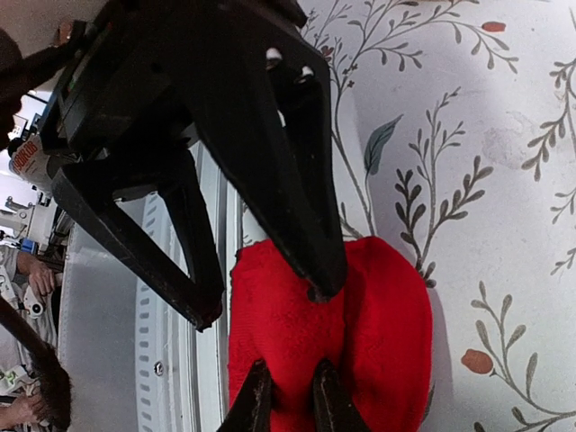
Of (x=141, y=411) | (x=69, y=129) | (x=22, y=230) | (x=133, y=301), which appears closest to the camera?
(x=69, y=129)

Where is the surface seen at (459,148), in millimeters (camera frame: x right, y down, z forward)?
(62, -23, 98)

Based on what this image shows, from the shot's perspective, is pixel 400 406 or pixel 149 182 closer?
pixel 400 406

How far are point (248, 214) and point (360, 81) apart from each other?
0.089m

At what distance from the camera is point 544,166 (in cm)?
7.6

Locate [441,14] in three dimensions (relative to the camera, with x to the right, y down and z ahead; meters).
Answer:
(0.074, -0.097, 0.115)

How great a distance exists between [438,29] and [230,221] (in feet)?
0.487

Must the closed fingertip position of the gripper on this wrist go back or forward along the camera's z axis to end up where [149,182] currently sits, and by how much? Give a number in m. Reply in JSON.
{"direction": "forward", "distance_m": 0.018}

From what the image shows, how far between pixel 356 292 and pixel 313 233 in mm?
36

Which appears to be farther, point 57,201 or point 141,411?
point 141,411

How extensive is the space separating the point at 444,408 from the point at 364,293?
0.160ft

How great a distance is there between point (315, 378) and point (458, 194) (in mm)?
75

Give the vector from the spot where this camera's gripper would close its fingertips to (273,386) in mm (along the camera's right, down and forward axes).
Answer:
(-6, -4, -17)

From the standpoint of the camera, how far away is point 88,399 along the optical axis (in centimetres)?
26.5

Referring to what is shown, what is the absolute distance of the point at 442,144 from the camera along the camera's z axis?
0.337 feet

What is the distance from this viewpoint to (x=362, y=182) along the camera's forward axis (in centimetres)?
12.2

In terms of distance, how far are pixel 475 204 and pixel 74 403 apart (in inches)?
20.25

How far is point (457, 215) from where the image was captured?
93 millimetres

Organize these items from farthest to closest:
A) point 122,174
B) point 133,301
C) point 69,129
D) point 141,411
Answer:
point 133,301, point 141,411, point 122,174, point 69,129

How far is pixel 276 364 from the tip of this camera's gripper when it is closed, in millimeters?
17

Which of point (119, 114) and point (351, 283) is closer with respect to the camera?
point (119, 114)

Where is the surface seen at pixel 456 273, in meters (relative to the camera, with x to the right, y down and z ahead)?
(0.054, 0.019, 0.088)

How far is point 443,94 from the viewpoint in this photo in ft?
0.351

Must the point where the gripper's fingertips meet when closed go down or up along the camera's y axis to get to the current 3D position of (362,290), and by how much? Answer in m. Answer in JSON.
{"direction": "up", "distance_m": 0.026}

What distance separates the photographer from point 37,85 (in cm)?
6.7

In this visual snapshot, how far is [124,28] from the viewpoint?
0.196 feet

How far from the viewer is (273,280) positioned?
9.0cm
